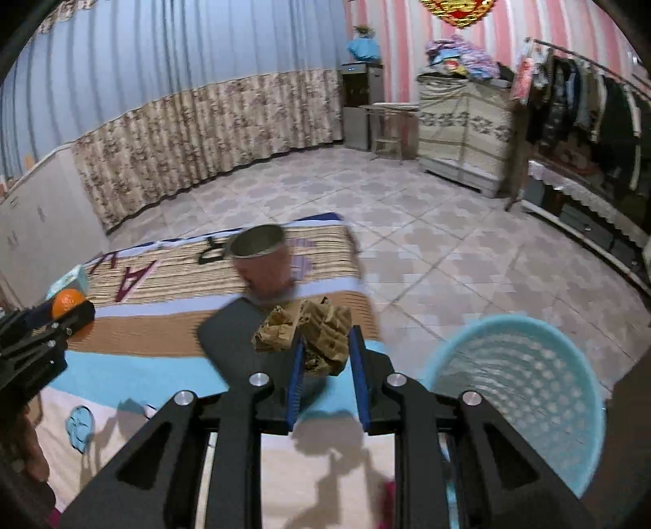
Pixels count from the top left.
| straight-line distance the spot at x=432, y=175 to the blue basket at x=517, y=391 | 2.01 m |
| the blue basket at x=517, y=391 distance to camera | 0.25 m |
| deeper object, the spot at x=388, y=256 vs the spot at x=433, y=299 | The spot at x=388, y=256 |
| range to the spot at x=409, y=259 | 1.10 m |
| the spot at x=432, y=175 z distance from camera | 1.90 m |
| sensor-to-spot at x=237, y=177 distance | 2.18 m |
